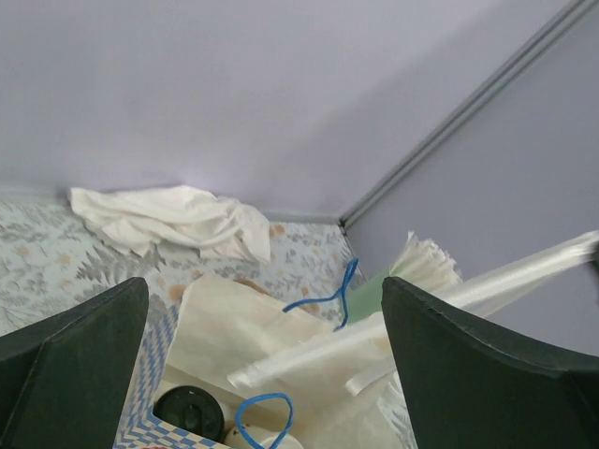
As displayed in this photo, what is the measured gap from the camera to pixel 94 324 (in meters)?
0.099

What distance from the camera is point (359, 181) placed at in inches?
40.67

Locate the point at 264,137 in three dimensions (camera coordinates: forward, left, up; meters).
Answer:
(0.757, 0.067, 0.164)

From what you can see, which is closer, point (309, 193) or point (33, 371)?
point (33, 371)

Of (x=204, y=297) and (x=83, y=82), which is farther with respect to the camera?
(x=83, y=82)

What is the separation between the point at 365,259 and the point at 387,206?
154 mm

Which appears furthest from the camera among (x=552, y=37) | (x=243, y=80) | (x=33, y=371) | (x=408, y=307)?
(x=552, y=37)

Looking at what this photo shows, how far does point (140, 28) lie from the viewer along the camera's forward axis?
1.632 feet

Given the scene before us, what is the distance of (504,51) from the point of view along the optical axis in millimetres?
831

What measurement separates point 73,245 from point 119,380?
60.3 centimetres

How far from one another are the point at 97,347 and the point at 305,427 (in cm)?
51.7

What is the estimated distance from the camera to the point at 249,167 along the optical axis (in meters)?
0.812

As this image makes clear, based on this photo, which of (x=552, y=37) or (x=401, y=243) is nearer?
(x=552, y=37)

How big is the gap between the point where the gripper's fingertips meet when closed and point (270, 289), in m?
0.686

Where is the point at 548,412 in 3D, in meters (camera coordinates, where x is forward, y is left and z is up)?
(0.064, -0.038, -0.029)

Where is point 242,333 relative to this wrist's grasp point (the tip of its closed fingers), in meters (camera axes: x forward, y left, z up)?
(0.334, 0.057, -0.112)

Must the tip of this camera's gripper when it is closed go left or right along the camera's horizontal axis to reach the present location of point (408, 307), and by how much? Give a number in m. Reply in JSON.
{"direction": "right", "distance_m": 0.045}

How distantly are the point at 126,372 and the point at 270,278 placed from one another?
0.724 metres

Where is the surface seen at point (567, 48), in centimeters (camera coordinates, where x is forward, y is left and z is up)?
(80.5, -51.3, 33.9)

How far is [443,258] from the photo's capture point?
32.82 inches

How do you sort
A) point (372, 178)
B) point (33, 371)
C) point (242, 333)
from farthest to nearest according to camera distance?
point (372, 178), point (242, 333), point (33, 371)

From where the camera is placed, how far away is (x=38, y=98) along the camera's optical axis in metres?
0.515

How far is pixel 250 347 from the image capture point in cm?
50.3

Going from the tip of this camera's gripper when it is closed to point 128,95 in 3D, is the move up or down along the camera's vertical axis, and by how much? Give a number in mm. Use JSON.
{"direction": "up", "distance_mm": 207}

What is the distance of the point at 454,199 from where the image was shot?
3.142 feet

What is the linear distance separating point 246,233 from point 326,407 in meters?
0.374

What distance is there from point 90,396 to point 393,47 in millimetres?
726
